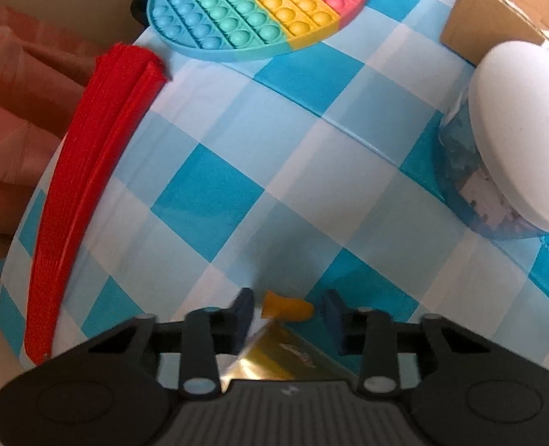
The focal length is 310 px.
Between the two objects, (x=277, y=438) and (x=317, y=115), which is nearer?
(x=277, y=438)

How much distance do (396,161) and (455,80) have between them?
0.082 m

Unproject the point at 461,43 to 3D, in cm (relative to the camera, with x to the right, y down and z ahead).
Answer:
(12.8, -12.6, 15.6)

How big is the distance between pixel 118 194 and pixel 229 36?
0.455ft

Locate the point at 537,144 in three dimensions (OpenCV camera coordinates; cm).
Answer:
(11.1, -3.4, 9.1)

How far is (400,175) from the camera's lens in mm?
169

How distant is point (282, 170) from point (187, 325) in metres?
0.115

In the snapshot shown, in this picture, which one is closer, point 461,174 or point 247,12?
point 461,174

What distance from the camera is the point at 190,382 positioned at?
0.204ft

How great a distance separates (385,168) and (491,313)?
113 mm

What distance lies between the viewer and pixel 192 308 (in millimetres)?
180

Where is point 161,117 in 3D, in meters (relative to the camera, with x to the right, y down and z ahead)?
(-0.083, -0.076, 0.202)

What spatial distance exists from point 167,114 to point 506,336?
27.5 cm

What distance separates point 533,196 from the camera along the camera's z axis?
90 millimetres

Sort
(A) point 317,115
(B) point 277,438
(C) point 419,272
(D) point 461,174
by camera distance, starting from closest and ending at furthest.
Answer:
(B) point 277,438, (D) point 461,174, (C) point 419,272, (A) point 317,115

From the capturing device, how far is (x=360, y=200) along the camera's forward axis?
6.75 inches

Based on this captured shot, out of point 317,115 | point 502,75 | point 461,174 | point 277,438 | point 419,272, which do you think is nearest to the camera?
point 277,438

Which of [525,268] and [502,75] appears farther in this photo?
[525,268]

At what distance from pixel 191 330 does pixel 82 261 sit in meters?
0.162

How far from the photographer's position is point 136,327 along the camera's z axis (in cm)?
9.0

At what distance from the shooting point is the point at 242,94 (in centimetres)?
19.3

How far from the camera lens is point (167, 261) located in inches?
7.37

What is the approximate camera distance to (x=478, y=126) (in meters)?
0.100
